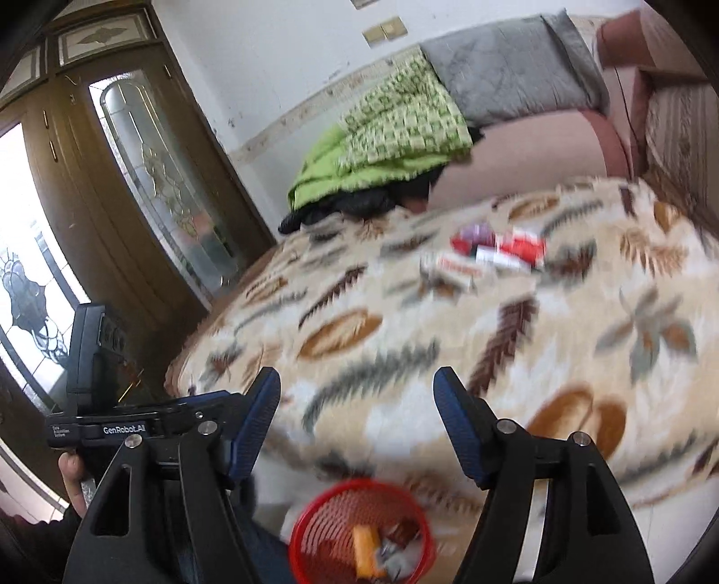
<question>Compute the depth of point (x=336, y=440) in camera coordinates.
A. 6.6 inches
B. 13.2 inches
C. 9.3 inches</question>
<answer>B</answer>
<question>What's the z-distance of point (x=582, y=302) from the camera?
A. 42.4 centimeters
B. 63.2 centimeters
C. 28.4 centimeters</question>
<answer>C</answer>
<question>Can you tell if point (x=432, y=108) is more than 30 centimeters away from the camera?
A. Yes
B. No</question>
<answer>A</answer>
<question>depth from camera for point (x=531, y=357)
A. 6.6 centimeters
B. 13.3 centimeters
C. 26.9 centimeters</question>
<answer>C</answer>
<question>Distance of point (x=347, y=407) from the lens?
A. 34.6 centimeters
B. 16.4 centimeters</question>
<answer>A</answer>
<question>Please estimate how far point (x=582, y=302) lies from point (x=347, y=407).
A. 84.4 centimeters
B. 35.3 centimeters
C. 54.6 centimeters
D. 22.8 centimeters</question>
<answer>B</answer>
